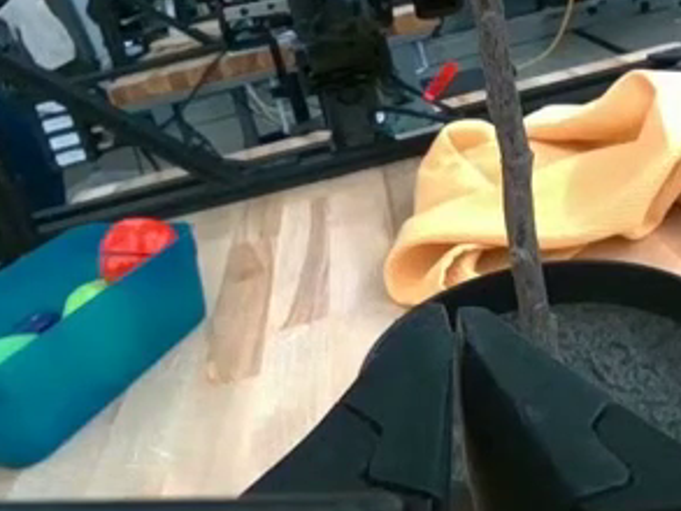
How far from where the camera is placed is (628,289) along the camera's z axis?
306mm

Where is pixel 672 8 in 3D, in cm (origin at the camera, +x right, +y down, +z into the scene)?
(207.1, -154.3, 449.1)

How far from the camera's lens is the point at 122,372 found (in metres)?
0.49

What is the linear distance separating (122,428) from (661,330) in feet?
1.01

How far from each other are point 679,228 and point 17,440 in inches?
16.51

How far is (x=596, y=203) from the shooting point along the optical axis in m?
0.49

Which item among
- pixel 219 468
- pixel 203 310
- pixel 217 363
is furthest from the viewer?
pixel 203 310

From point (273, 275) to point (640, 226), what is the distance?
0.891 feet

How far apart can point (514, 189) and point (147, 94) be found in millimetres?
1754

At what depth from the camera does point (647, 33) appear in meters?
4.15

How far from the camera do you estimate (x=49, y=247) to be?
580 mm

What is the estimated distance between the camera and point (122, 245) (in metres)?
0.53

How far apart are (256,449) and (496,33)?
0.918 feet

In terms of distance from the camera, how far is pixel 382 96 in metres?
0.76

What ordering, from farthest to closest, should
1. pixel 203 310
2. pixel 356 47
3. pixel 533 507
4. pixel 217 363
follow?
pixel 356 47
pixel 203 310
pixel 217 363
pixel 533 507

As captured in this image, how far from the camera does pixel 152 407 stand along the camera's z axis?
0.47 metres

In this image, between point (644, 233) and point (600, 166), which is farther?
point (600, 166)

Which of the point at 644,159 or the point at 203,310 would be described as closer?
the point at 644,159

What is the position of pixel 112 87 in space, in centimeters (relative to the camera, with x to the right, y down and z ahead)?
(-55.0, -41.2, 186.3)

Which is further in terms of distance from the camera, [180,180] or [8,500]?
[180,180]

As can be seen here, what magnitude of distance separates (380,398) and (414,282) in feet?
1.37

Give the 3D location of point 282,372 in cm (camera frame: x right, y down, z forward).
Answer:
(-3.4, 6.9, 46.3)

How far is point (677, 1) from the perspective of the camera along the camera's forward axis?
4.61 meters
